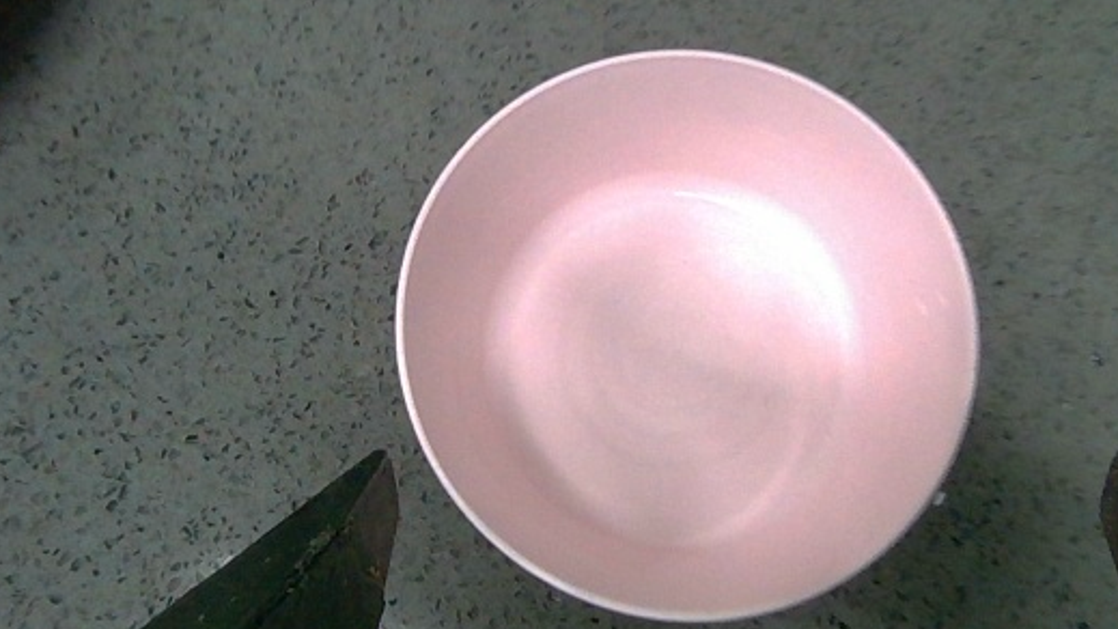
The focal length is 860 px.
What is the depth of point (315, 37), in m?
0.235
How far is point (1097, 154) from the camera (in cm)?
24.5
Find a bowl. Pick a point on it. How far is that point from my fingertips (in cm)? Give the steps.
Where the fingertips would meet: at (732, 474), depth ~ 10.0 cm
Bowl: at (690, 330), depth ~ 22.0 cm
Ahead = object depth - fingertip depth = 22.0 - 10.0 = 12.0 cm
Right of the fingertips ~ -0.1 cm
Down from the fingertips ~ -1.0 cm
Distance = sqrt(ahead**2 + right**2 + down**2) = sqrt(12.0**2 + (-0.1)**2 + (-1.0)**2) = 12.0 cm
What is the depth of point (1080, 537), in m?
0.211
